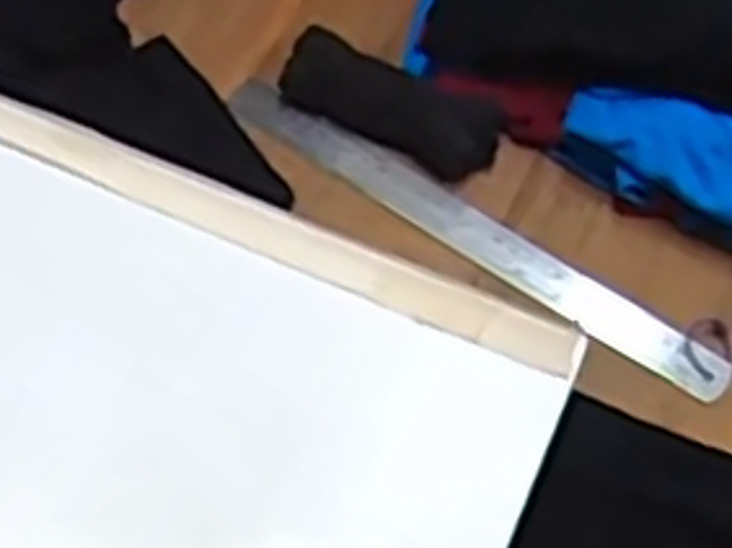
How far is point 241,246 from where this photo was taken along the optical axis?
0.648 metres

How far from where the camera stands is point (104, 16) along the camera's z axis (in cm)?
88.7

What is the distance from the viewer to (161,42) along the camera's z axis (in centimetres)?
88.8

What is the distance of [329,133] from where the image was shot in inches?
34.44

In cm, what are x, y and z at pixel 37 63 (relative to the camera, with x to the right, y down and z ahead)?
(-17.8, -11.5, 84.0)

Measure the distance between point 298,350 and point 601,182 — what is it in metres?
0.297

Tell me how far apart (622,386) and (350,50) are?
0.253m

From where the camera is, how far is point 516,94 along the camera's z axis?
34.14 inches

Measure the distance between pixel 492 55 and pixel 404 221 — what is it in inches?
4.27

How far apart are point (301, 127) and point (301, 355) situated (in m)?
0.274

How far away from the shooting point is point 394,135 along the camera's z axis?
87.2cm

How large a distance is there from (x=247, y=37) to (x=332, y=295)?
329mm

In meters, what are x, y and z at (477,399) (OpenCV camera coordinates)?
(0.045, 0.051, 0.620)

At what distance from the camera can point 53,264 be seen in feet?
2.103

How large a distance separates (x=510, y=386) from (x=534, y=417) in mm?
17

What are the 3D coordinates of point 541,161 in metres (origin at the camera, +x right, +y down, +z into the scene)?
(0.101, -0.065, 0.871)

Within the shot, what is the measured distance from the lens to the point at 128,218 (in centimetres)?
65.1

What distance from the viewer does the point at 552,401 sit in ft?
2.024
